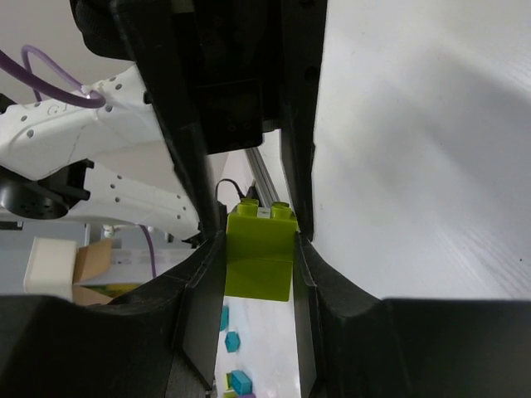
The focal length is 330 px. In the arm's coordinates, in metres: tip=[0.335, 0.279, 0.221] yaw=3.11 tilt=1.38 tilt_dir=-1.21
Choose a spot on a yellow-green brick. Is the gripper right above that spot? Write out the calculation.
Yellow-green brick: at (260, 234)
Going straight down, the gripper lands at: (514, 256)
Error right in the picture: about 0.001 m
Error up in the picture: about 0.002 m
Picture right, in the arm's axes = (cos(yaw), sin(yaw)) = (cos(3.11), sin(3.11)) = (-1.000, 0.032)
Picture up, in the arm's axes = (-sin(yaw), cos(yaw)) = (-0.032, -1.000)
Move = error right * picture right + error up * picture up = 0.001 * (-1.000, 0.032) + 0.002 * (-0.032, -1.000) = (-0.001, -0.002) m
Goal = tip + move = (0.335, 0.279) + (-0.001, -0.002) = (0.334, 0.277) m
Length of the move = sqrt((-0.001)^2 + (-0.002)^2) = 0.002 m
Lined up (within 0.02 m)? 0.002 < 0.02, so yes
